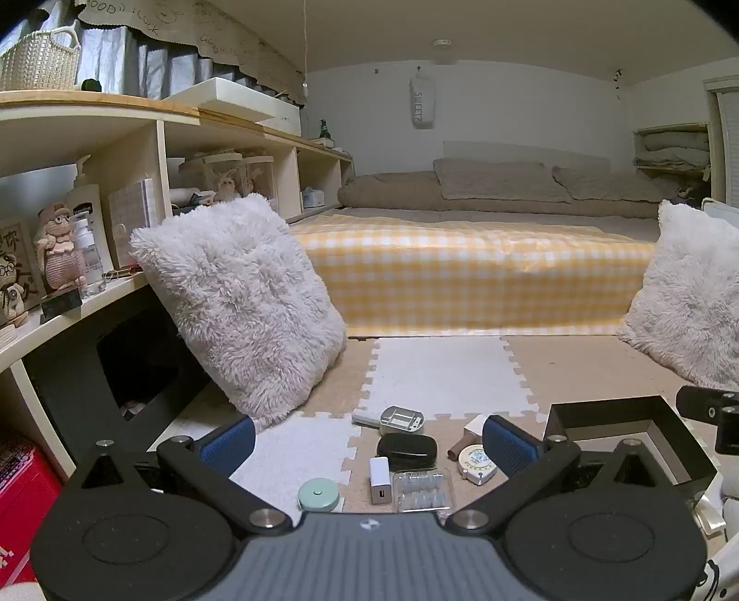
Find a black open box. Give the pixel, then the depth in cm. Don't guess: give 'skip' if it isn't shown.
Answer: (647,426), 38.7 centimetres
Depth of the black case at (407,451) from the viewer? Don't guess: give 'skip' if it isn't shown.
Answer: ~41.7 centimetres
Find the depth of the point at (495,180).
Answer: ~165.2 centimetres
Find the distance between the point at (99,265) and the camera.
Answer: ~36.0 centimetres
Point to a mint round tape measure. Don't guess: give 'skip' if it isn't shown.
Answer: (318,493)
